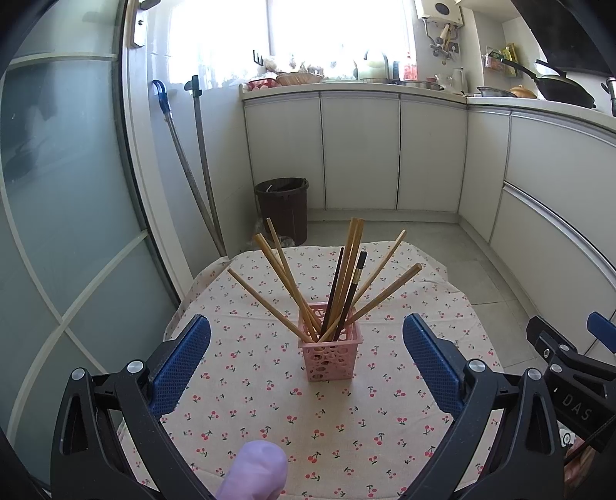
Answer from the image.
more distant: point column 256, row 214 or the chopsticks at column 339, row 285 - Point column 256, row 214.
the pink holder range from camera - 27 cm.
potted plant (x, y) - No potted plant in this image.
